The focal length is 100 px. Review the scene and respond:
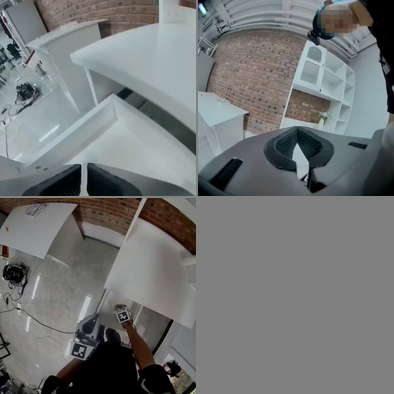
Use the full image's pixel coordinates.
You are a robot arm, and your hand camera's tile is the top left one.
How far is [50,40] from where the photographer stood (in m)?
0.551

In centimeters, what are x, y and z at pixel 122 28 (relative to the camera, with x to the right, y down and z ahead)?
(19.8, -55.4, 70.8)

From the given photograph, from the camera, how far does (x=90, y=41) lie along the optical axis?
0.749 meters

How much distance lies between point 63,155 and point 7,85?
3.129 metres

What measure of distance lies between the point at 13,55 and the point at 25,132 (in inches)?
214.32

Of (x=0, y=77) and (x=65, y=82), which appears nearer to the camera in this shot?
(x=65, y=82)

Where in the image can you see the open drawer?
(138, 146)

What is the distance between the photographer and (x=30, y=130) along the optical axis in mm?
903

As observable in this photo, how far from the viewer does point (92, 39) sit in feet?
2.447

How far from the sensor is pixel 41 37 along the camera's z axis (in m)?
1.060

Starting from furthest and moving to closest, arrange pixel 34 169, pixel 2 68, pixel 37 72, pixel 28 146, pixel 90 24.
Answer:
pixel 2 68 → pixel 37 72 → pixel 28 146 → pixel 90 24 → pixel 34 169

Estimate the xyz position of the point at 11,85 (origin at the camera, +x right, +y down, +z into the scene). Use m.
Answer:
(-2.152, -0.397, 1.934)

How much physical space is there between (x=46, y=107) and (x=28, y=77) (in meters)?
1.435

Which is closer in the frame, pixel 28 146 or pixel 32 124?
pixel 28 146

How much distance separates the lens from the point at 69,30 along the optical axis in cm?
60.4

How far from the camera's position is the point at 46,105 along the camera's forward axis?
1.158 meters

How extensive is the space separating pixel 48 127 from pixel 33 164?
0.875m

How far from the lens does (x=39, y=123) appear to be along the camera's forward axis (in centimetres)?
96.0
